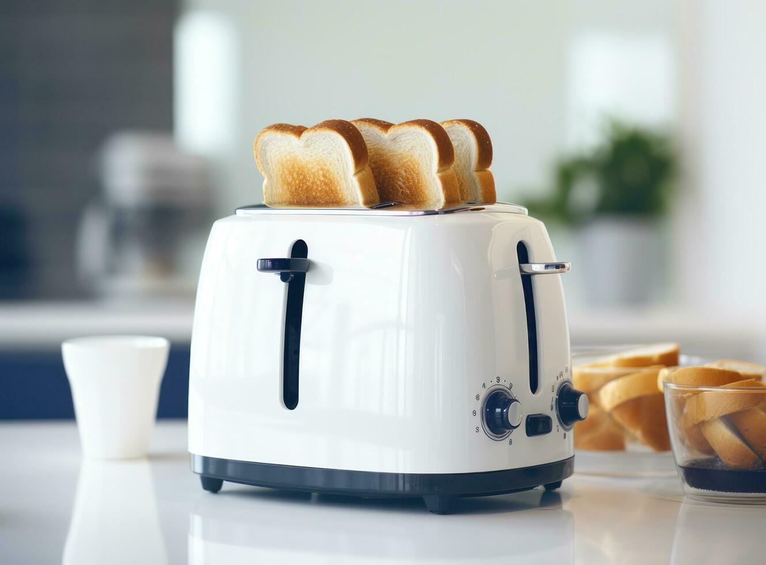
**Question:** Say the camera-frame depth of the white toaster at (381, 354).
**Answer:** ~86.2 centimetres

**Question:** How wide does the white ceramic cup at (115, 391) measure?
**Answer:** ~6.6 centimetres

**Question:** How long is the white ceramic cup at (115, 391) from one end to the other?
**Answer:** ~9.4 centimetres

